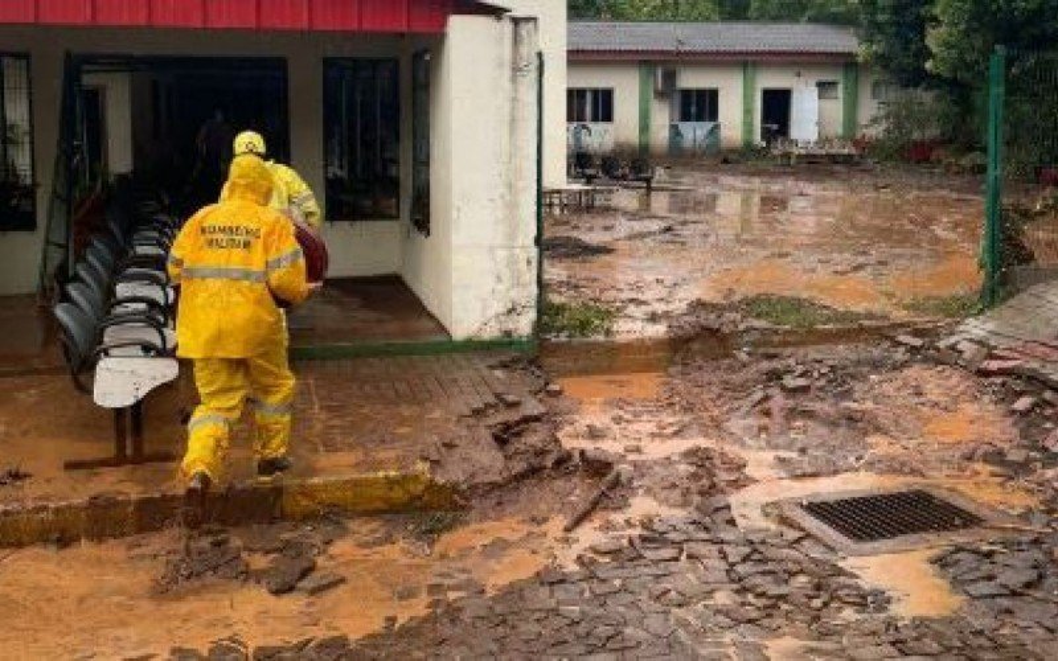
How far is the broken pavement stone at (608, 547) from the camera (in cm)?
666.8
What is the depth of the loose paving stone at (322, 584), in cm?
621.5
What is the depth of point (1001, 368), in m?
9.875
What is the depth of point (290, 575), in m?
6.293
